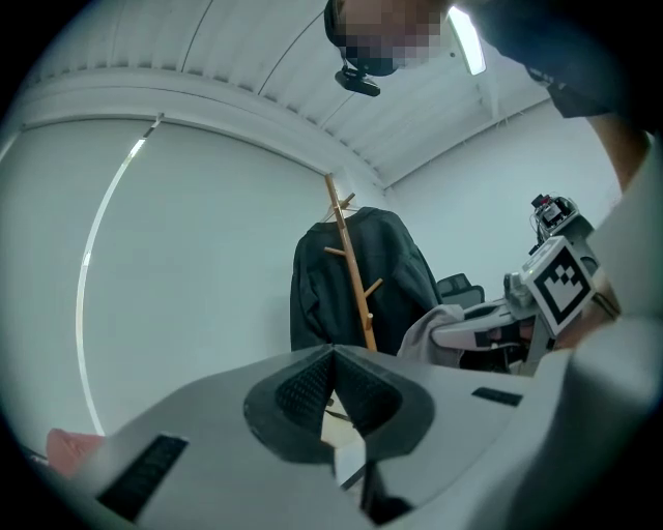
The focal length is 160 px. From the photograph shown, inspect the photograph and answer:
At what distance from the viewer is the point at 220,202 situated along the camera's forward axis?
823mm

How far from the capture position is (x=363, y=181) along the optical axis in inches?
78.23

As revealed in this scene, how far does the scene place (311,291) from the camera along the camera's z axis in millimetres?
591

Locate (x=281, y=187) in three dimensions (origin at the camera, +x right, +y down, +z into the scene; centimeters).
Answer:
(-43.7, -65.8, 122.8)

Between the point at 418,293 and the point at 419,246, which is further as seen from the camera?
the point at 419,246

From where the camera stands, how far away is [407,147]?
1891 mm

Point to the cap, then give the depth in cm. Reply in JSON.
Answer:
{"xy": [428, 327], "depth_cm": 18.6}

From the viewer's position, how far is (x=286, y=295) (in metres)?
0.940

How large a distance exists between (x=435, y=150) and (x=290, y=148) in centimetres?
207.3

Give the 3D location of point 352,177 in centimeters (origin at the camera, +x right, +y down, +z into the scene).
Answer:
(25.6, -108.1, 178.5)

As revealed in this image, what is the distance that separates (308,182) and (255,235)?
0.921 metres

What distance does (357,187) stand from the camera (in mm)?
1759

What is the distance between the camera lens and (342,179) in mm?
1729

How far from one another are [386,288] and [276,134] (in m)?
1.666

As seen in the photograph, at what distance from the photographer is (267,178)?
3.795 ft

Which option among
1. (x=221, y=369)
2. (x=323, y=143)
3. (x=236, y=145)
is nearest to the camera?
(x=221, y=369)

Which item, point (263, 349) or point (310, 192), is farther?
point (310, 192)

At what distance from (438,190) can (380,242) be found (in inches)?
82.52

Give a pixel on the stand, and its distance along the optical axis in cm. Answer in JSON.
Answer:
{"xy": [354, 275], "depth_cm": 58.4}
